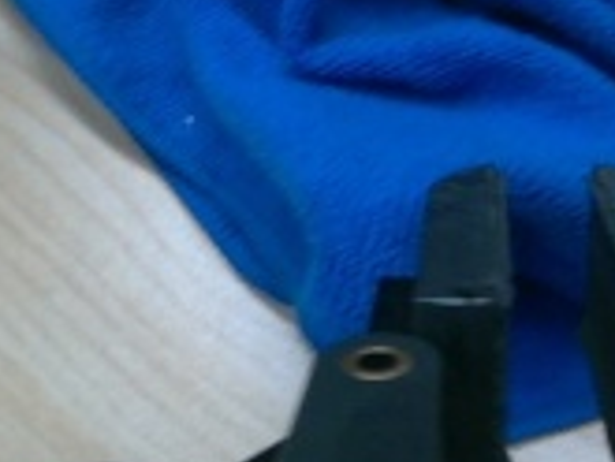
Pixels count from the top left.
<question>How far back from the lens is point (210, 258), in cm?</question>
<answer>19.6 cm</answer>
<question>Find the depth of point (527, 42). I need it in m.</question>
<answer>0.158 m</answer>
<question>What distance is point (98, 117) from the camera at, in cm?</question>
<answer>22.5 cm</answer>
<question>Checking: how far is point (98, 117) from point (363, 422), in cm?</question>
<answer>17.7 cm</answer>
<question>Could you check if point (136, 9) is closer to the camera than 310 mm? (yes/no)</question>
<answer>yes</answer>
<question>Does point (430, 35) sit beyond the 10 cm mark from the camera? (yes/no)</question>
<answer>yes</answer>
